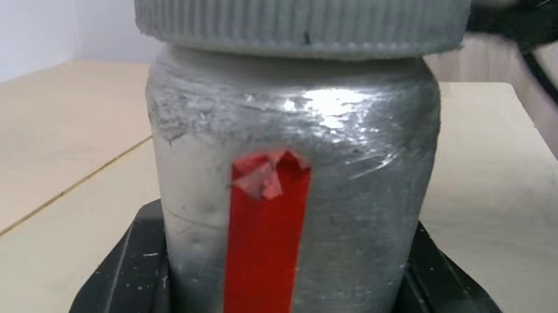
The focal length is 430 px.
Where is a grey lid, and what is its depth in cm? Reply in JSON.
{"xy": [378, 26], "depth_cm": 5.1}
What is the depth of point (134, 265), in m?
0.067
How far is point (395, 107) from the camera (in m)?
0.055
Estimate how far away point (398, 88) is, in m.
0.055
